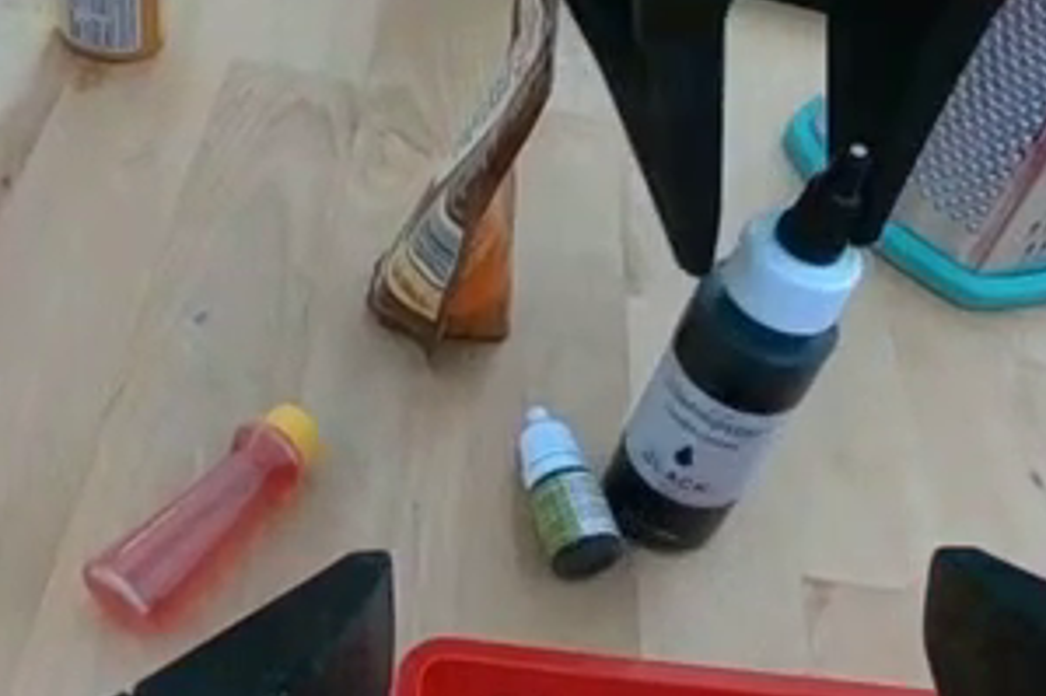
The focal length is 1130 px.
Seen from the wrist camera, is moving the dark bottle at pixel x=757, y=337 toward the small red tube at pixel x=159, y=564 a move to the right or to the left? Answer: left
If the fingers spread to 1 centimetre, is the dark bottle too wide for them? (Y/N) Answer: Y
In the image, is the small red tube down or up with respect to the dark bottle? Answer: down
